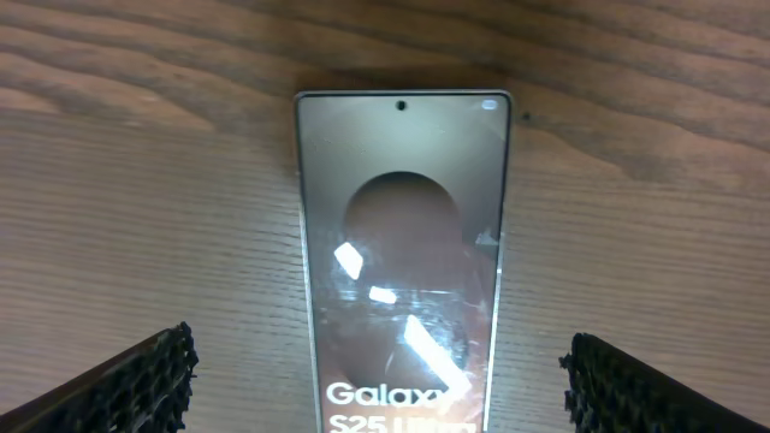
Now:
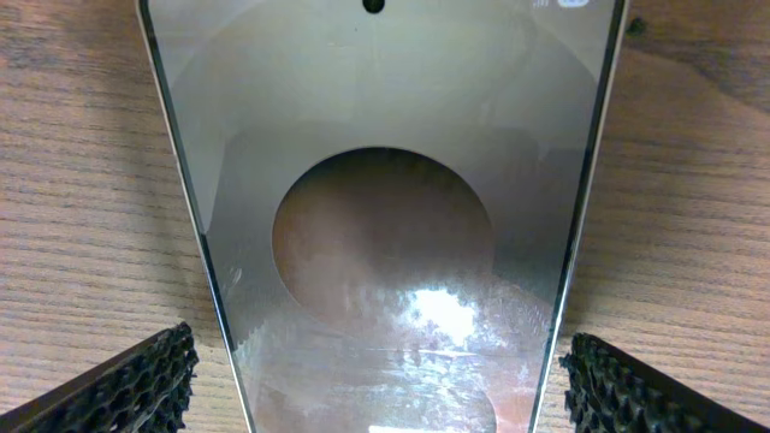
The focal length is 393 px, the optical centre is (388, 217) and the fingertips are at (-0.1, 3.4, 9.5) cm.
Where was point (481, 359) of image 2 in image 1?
[457, 296]
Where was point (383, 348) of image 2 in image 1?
[399, 289]
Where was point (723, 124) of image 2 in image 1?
[577, 163]
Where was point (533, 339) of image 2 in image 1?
[485, 281]
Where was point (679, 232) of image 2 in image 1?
[563, 223]
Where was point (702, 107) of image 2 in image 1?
[564, 154]
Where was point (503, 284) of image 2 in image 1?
[466, 247]
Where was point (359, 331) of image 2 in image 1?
[386, 277]
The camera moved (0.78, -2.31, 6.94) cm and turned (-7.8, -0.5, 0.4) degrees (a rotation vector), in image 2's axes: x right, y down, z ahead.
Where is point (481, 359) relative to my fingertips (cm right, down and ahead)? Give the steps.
Match in image 1: (457, 296)
Lens distortion: small
Corrected for the turn = (457, 296) rotated by (7.8, 0.5, -0.4) degrees = (460, 241)
Shift in y = 241 - 359 = -118 px
Pixels from centre = 241 - 217 = 24 px
Depth = (focal length * move down - pixels from centre * move ahead) / shift = (393 * (-2.31) - 24 * 6.94) / (-118) = (-907.83 - 166.56) / (-118) = -1074.39 / (-118) = 9.1 cm
Right of the camera = (x - centre x) * depth / focal length = (481 - 388) * 9.1 / 393 = 2.2 cm
Down from the camera = (y - centre y) * depth / focal length = (359 - 217) * 9.1 / 393 = 3.3 cm
From the fingertips = (right, down, depth) - fingertips = (2.2, 3.3, 9.1) - (-0.1, 3.4, 9.5) = (2.3, -0.1, -0.4) cm
Would closing now pinch that exact spot? maybe
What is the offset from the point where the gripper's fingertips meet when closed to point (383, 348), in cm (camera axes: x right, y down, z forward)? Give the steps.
Match in image 1: (399, 289)
Lens distortion: small
Corrected for the turn = (399, 289) rotated by (7.8, 0.5, -0.4) degrees = (403, 235)
Shift in y = 235 - 348 = -113 px
Pixels from centre = 235 - 217 = 18 px
Depth = (focal length * move down - pixels from centre * move ahead) / shift = (393 * (-2.31) - 18 * 6.94) / (-113) = (-907.83 - 124.92) / (-113) = -1032.75 / (-113) = 9.1 cm
Right of the camera = (x - centre x) * depth / focal length = (383 - 388) * 9.1 / 393 = -0.1 cm
Down from the camera = (y - centre y) * depth / focal length = (348 - 217) * 9.1 / 393 = 3.0 cm
From the fingertips = (right, down, depth) - fingertips = (-0.1, 3.0, 9.1) - (-0.1, 3.4, 9.5) = (0.0, -0.4, -0.4) cm
Would closing now pinch that exact spot? yes
